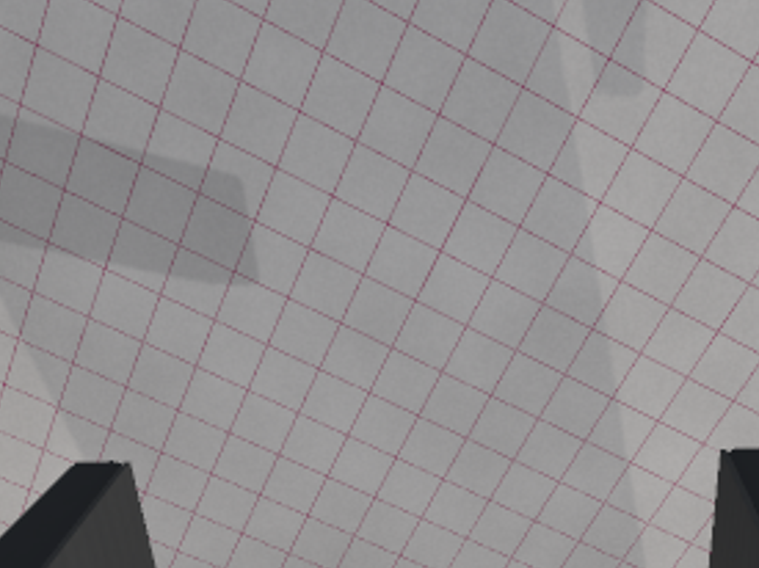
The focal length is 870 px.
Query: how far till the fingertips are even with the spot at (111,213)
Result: 63 millimeters
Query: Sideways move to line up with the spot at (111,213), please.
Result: 59 millimeters left
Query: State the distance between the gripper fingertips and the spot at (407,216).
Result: 66 millimeters
